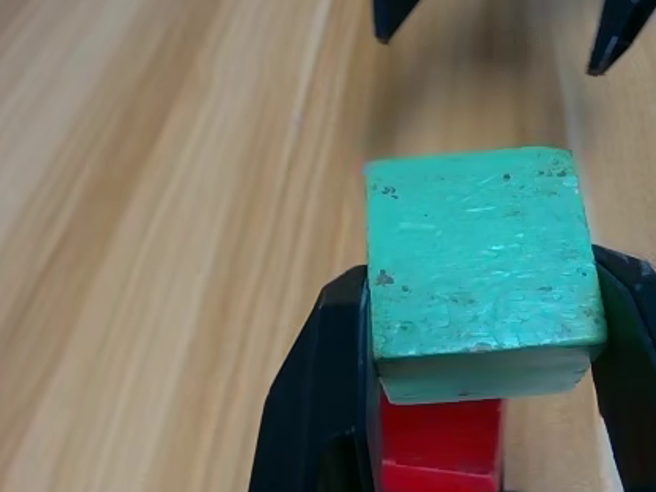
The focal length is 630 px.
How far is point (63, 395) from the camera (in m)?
0.249
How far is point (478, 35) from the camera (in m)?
0.351
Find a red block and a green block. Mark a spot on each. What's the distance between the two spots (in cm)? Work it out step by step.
Red block: pixel (439, 447), depth ≈ 17.7 cm
Green block: pixel (481, 265), depth ≈ 10.8 cm
Gap across the image ≈ 5.3 cm
Depth gap = 17.7 − 10.8 = 6.9 cm
Total distance = √(gap across the image² + depth gap²) = √(5.3² + 6.9²) = 8.7 cm
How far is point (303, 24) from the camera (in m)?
0.379
